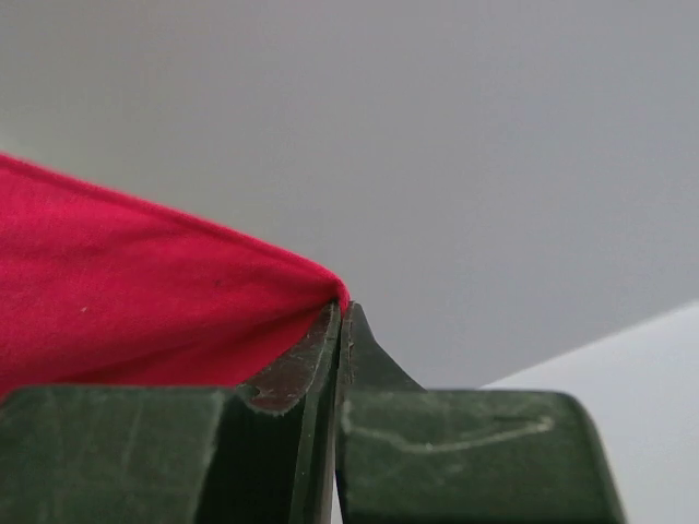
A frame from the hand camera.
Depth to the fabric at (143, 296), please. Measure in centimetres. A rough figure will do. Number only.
20
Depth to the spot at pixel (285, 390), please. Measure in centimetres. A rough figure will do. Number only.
7
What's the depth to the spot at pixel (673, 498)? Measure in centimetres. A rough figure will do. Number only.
38
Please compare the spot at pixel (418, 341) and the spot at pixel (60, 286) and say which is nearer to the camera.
spot at pixel (60, 286)
